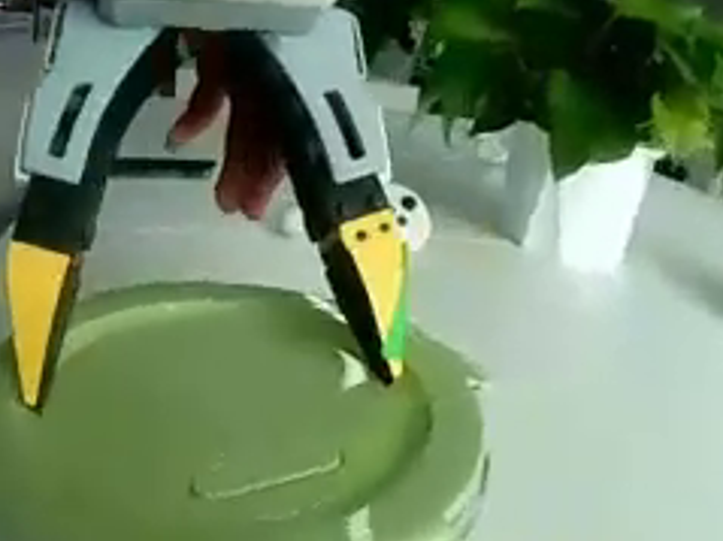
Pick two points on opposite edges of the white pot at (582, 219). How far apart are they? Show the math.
Real size ~ 13.4 cm
Edges: (508, 188), (635, 214)
Apparent size = sqrt((635 - 508)**2 + (214 - 188)**2) = 130 px
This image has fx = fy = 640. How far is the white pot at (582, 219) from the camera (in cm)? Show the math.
Distance from the camera = focal length * real size / apparent size = 640 * 13.4 / 130 = 66.0 cm
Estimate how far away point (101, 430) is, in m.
0.173
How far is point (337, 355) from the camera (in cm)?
23.3
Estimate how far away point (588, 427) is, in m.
0.347
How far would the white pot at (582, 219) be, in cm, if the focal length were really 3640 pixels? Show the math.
Distance from the camera = focal length * real size / apparent size = 3640 * 13.4 / 130 = 375.2 cm
